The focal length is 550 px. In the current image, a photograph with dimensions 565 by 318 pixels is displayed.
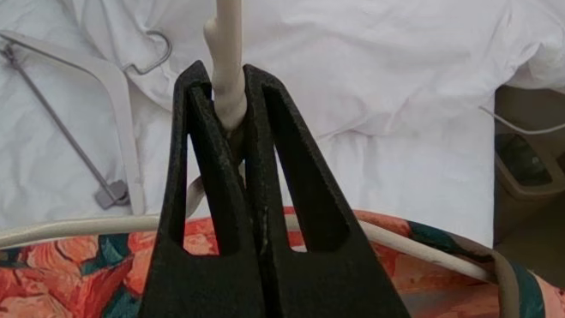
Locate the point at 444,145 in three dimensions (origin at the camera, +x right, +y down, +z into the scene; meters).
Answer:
(0.292, -0.028, 1.082)

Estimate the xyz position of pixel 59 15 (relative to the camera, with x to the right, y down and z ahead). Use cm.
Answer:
(-43.4, -27.8, 101.2)

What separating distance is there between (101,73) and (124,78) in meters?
0.042

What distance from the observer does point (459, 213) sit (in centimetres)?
100.2

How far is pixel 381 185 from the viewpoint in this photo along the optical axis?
0.983m

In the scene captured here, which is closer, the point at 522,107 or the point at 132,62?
the point at 132,62

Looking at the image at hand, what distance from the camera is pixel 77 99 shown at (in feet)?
3.007

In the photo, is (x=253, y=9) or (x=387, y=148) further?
(x=387, y=148)

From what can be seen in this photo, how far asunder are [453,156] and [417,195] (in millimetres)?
136

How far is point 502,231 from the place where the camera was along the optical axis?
1634mm

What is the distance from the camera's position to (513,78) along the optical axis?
1.089 metres

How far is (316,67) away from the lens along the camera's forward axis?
34.83 inches

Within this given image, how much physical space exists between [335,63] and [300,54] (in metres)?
0.058

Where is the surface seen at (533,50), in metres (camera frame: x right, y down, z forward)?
(0.426, -0.190, 1.016)

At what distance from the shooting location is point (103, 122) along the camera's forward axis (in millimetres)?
906

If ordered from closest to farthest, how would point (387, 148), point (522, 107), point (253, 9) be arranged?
point (253, 9), point (387, 148), point (522, 107)

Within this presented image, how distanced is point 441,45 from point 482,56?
0.278 feet

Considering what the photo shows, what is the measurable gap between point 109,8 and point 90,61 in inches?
3.97

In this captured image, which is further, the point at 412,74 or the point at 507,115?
the point at 507,115

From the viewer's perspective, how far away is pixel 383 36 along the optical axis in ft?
2.944

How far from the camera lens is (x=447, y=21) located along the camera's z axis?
936mm

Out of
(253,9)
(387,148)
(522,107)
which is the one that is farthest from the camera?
(522,107)

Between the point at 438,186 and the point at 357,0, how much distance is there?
0.357 metres
